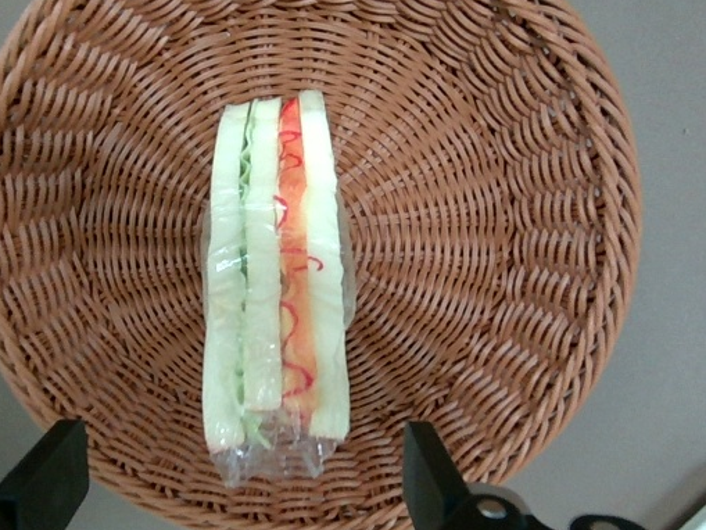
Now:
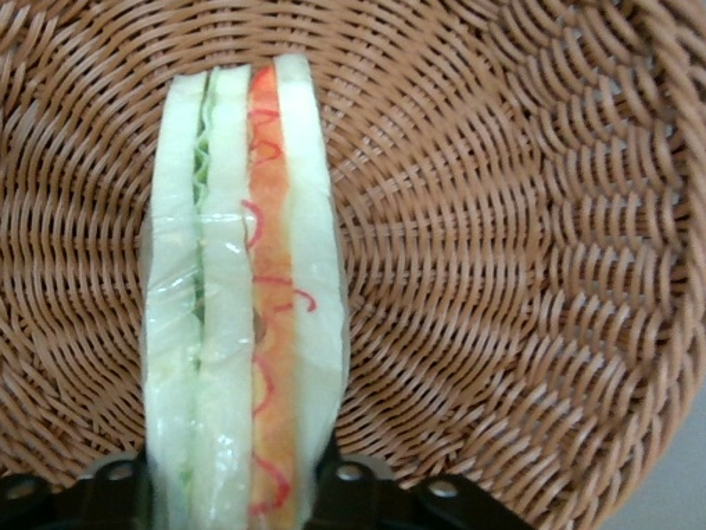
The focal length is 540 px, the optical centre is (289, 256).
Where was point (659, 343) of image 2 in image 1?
[589, 300]
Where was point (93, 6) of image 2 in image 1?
[164, 52]
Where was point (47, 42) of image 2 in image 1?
[129, 79]
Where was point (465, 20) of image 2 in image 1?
[443, 61]
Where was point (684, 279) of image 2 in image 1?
[603, 252]
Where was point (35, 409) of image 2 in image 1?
[111, 364]
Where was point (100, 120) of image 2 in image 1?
[168, 137]
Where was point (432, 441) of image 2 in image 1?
[424, 390]
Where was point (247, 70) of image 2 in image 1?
[279, 101]
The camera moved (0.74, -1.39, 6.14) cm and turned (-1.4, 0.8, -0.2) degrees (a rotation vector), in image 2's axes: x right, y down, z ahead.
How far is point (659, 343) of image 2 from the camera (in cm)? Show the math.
Same point in image 1: (589, 300)
Lens distortion: small
Corrected for the turn = (589, 300) rotated by (1.4, -0.8, 0.2) degrees = (579, 287)
Shift in x = 579 - 659 = -80 px
Pixels from centre = 579 - 289 = 290 px
Depth = (focal length * move right - pixels from centre * move ahead) / shift = (540 * 0.74 - 290 * 6.14) / (-80) = (399.6 - 1780.6) / (-80) = -1381 / (-80) = 17.3 cm
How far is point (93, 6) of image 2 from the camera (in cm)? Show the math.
Same point in image 1: (164, 52)
Lens distortion: small
Corrected for the turn = (164, 52) rotated by (1.4, -0.8, 0.2) degrees = (156, 36)
Shift in x = 156 - 93 = 63 px
Pixels from centre = 156 - 289 = -133 px
Depth = (focal length * move right - pixels from centre * move ahead) / shift = (540 * 0.74 - (-133) * 6.14) / 63 = (399.6 - (-816.62)) / 63 = 1216.22 / 63 = 19.3 cm
